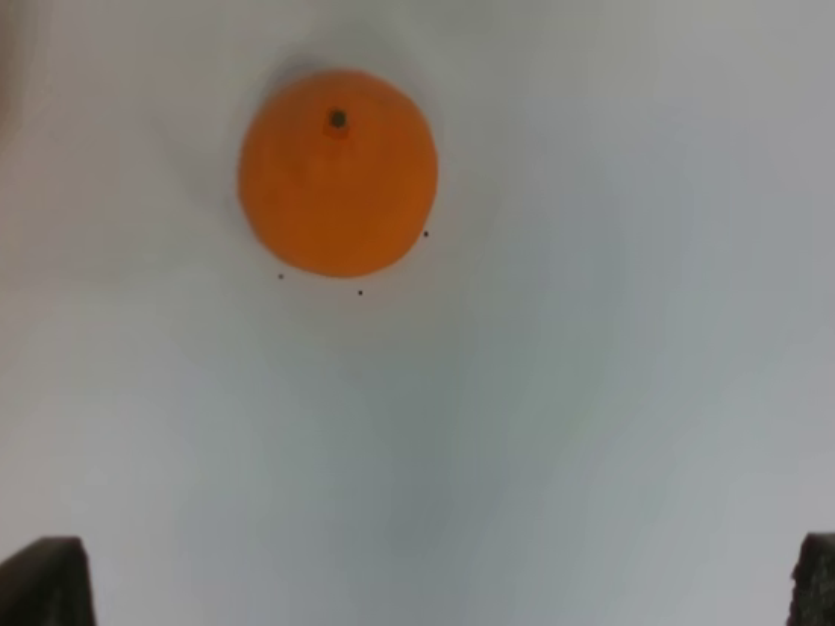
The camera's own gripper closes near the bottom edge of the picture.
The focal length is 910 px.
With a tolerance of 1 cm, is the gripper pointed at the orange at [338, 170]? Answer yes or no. no
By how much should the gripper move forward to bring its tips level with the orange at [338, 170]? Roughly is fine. approx. 24 cm
